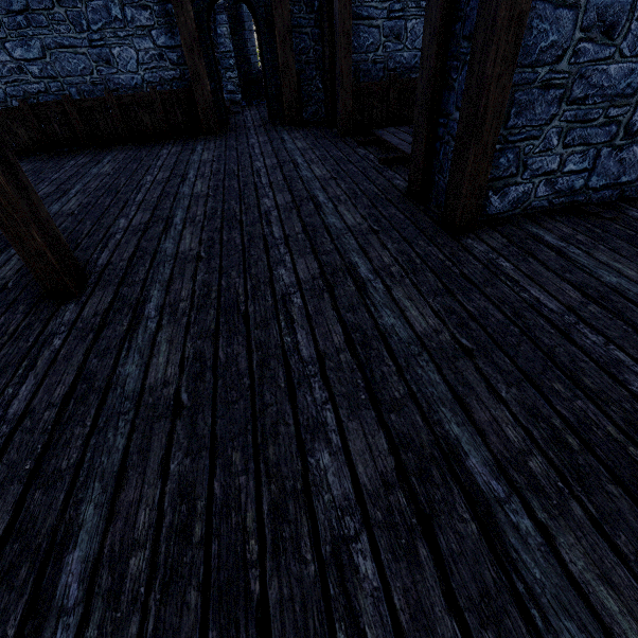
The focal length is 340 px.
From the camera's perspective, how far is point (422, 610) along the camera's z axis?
1.36m

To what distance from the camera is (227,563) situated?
4.99ft

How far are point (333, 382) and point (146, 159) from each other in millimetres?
7292

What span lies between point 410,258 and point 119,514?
3.04 m

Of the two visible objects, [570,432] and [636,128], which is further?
[636,128]

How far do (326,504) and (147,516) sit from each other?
0.90m

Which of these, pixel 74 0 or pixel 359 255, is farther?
pixel 74 0

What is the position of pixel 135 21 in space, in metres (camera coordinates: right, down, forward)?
(-3.98, -6.43, 7.31)

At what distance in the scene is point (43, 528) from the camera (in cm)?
168

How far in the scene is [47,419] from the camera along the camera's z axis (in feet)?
7.18

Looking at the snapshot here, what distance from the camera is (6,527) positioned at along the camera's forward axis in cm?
171

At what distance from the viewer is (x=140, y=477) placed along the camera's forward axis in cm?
185

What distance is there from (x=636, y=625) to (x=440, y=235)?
3.21 m

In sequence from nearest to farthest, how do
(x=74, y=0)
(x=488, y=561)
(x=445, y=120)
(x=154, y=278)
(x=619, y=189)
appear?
(x=488, y=561) → (x=154, y=278) → (x=445, y=120) → (x=619, y=189) → (x=74, y=0)

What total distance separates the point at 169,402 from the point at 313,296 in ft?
4.74

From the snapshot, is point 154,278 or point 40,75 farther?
point 40,75

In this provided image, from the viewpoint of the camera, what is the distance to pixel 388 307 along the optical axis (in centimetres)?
284

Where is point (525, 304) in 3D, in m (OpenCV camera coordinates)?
(1.67, -0.12, 2.75)

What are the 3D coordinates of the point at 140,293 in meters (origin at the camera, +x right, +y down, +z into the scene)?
(-1.74, -0.25, 3.29)

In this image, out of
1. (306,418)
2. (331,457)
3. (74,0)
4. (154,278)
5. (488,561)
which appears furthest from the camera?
(74,0)

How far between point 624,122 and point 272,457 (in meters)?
4.74

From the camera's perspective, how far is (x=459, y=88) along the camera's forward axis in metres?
3.44

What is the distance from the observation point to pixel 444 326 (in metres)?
2.61
